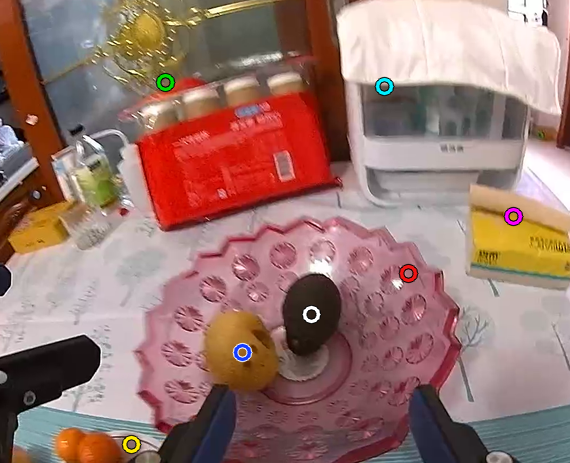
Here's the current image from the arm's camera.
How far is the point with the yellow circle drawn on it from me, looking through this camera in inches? Around 10.7 inches
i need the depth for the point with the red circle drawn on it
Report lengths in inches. Around 12.4 inches
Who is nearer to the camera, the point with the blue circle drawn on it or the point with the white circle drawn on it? The point with the blue circle drawn on it
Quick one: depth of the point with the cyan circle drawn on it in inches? Around 15.9 inches
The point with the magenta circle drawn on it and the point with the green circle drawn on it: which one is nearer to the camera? The point with the magenta circle drawn on it
